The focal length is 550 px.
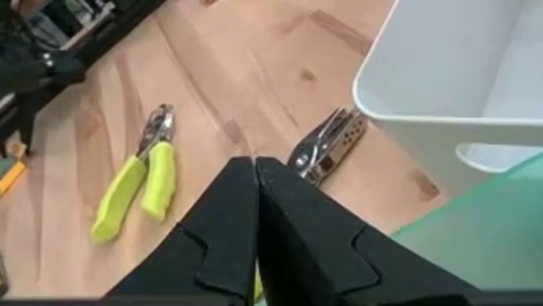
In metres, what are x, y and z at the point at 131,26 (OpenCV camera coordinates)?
(-0.188, -0.170, 0.708)

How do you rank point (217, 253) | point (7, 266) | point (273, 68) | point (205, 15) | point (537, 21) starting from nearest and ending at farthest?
point (217, 253) → point (537, 21) → point (273, 68) → point (7, 266) → point (205, 15)

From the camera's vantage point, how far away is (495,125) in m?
0.168

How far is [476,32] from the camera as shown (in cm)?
28.3

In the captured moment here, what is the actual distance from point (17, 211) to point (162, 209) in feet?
0.812

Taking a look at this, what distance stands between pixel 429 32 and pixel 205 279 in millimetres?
215

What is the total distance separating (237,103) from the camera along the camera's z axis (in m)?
0.428

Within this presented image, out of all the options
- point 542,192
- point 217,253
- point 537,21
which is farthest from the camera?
point 537,21

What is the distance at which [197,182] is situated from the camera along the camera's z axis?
1.278 ft

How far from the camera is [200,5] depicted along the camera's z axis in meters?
0.616

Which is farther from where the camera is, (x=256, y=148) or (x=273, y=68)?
(x=273, y=68)

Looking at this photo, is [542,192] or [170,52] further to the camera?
[170,52]

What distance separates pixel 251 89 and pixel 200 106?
2.11 inches

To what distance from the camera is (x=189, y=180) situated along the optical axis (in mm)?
396

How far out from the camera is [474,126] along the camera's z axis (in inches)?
6.82

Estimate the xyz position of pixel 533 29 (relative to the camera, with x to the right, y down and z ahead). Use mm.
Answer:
(137, -65, 297)

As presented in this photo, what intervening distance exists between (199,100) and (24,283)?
20.8cm

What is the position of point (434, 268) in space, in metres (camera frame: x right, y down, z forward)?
(0.019, 0.013, 0.069)

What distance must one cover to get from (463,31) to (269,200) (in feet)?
0.711

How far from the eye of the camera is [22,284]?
0.438 metres

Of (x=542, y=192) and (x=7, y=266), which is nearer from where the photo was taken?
(x=542, y=192)

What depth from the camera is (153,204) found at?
373mm

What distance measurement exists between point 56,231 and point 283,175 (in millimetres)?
419
